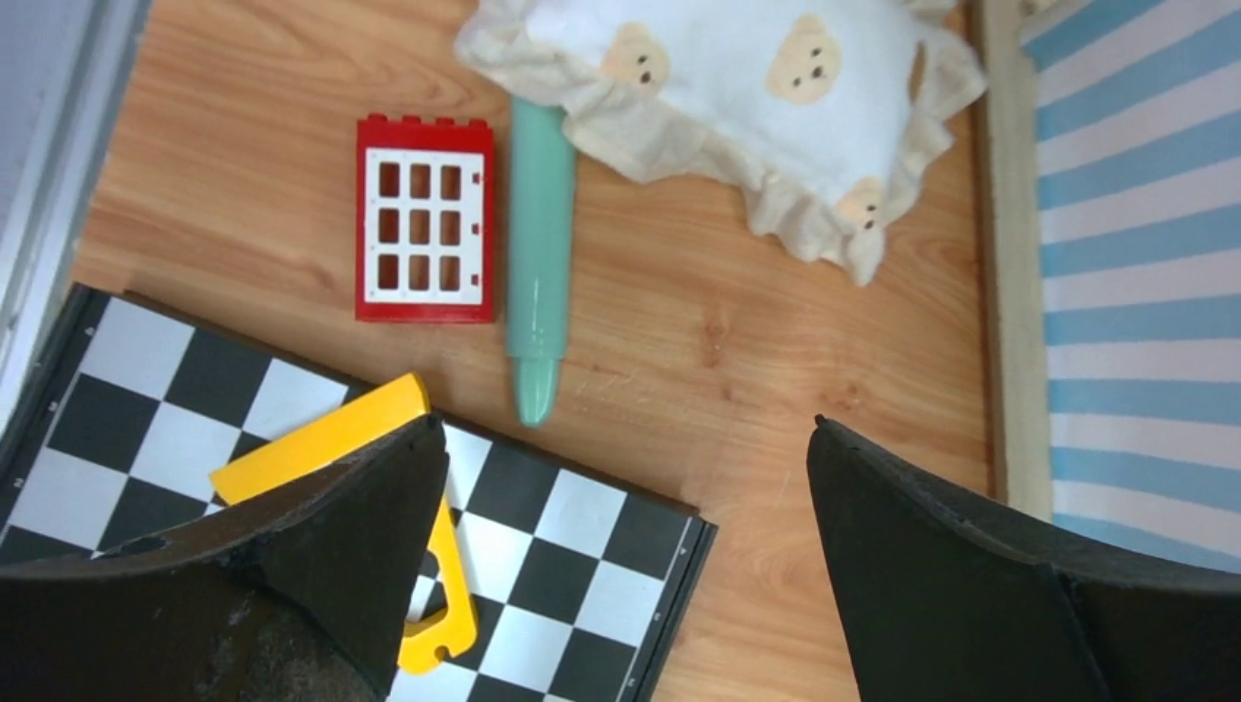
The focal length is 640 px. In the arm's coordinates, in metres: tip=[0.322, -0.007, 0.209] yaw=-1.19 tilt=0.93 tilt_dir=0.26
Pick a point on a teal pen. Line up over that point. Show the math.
Teal pen: at (540, 161)
Where the gripper would land: (570, 398)
Error right in the picture ≈ -0.018 m
Error up in the picture ≈ 0.118 m
Picture right, in the arm's axes = (cos(yaw), sin(yaw)) = (cos(-1.19), sin(-1.19)) = (0.372, -0.928)
Picture up, in the arm's axes = (-sin(yaw), cos(yaw)) = (0.928, 0.372)
Move = error right × picture right + error up × picture up = -0.018 × (0.372, -0.928) + 0.118 × (0.928, 0.372) = (0.103, 0.061) m
Target = tip + move = (0.322, -0.007) + (0.103, 0.061) = (0.425, 0.054) m
Length of the move = √(0.103² + 0.061²) = 0.120 m
Lined up before the move (within 0.02 m)? 0.120 ≥ 0.02, so no
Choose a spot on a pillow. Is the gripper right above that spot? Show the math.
Pillow: at (782, 95)
Where the gripper would land: (570, 398)
Error right in the picture ≈ 0.095 m
Error up in the picture ≈ 0.148 m
Picture right, in the arm's axes = (cos(yaw), sin(yaw)) = (cos(-1.19), sin(-1.19)) = (0.372, -0.928)
Picture up, in the arm's axes = (-sin(yaw), cos(yaw)) = (0.928, 0.372)
Move = error right × picture right + error up × picture up = 0.095 × (0.372, -0.928) + 0.148 × (0.928, 0.372) = (0.173, -0.033) m
Target = tip + move = (0.322, -0.007) + (0.173, -0.033) = (0.495, -0.040) m
Length of the move = √(0.173² + (-0.033)²) = 0.176 m
Lined up (within 0.02 m)? 0.176 ≥ 0.02, so no
